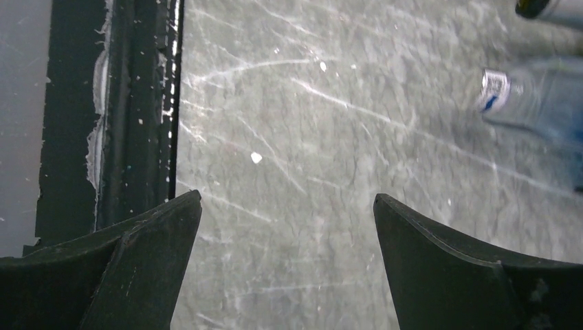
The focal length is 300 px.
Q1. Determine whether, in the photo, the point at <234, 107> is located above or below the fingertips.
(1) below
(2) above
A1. 2

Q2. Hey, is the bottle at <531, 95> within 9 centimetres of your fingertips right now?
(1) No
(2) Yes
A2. 1

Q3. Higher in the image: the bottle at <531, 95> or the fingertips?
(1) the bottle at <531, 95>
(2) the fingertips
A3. 1

